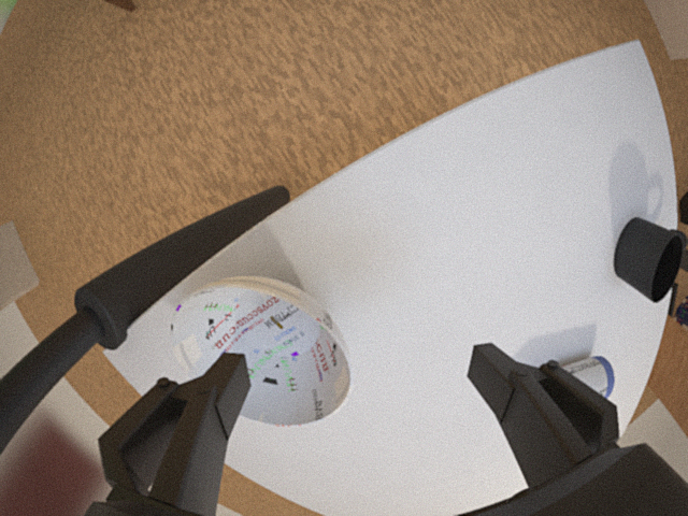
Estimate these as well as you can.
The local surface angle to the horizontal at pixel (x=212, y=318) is 58 degrees.
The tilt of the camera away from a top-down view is 22 degrees.
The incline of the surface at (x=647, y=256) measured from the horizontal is 90 degrees.
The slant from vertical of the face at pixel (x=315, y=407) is 15 degrees.
